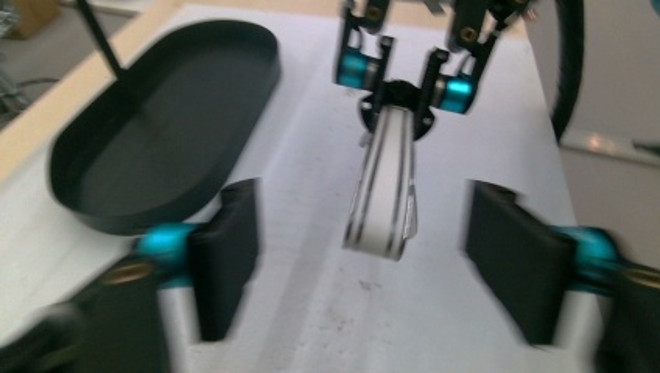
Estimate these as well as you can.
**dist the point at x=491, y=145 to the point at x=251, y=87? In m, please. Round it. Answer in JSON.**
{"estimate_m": 0.26}

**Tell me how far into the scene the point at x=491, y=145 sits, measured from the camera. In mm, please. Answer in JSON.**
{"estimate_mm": 330}

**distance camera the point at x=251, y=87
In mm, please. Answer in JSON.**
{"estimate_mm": 386}

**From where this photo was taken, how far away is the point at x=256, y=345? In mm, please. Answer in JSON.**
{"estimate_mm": 225}

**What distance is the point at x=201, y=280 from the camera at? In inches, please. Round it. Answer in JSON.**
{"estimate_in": 3}

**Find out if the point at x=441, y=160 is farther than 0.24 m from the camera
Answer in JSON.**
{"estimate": true}

